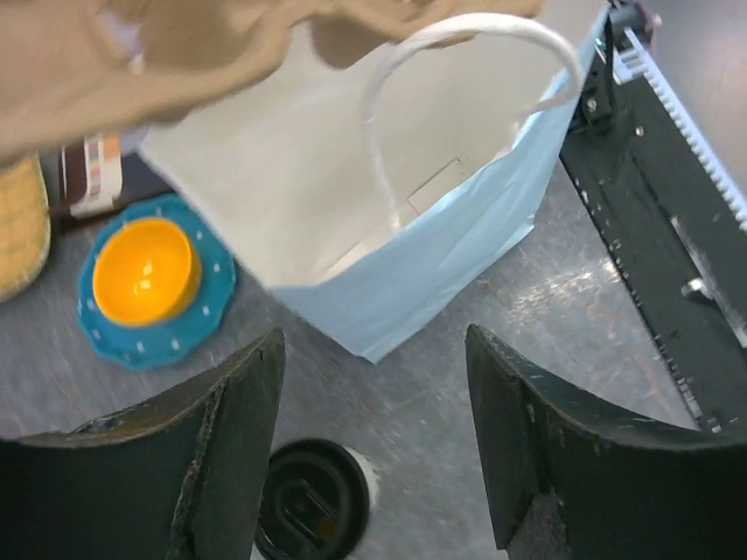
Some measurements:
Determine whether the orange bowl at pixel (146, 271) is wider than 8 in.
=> No
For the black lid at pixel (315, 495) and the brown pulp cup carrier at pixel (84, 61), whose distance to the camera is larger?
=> The farther one is the black lid.
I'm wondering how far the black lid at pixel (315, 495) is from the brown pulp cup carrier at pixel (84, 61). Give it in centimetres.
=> Around 28.1 cm, point to point.
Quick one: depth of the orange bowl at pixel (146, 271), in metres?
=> Somewhere near 0.487 m.
